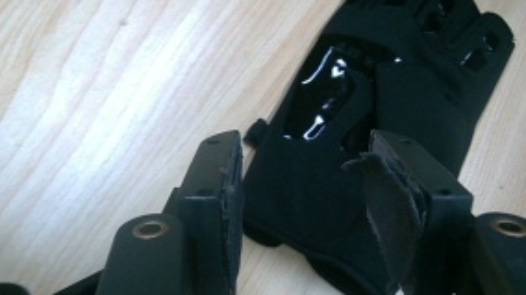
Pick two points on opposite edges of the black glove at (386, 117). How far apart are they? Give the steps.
True size ≈ 9.1 cm
Endpoints: (299, 72), (461, 157)
Size in pixels = sqrt((461 - 299)^2 + (157 - 72)^2) = 183 px
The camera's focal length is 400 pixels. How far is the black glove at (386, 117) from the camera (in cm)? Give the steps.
Distance = focal length * true size / size in pixels = 400 * 9.1 / 183 = 19.9 cm
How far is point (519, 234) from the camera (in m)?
0.072
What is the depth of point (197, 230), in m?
0.081
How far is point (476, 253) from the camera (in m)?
0.073
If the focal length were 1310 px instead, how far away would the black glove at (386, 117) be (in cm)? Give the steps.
Distance = focal length * true size / size in pixels = 1310 * 9.1 / 183 = 65.1 cm
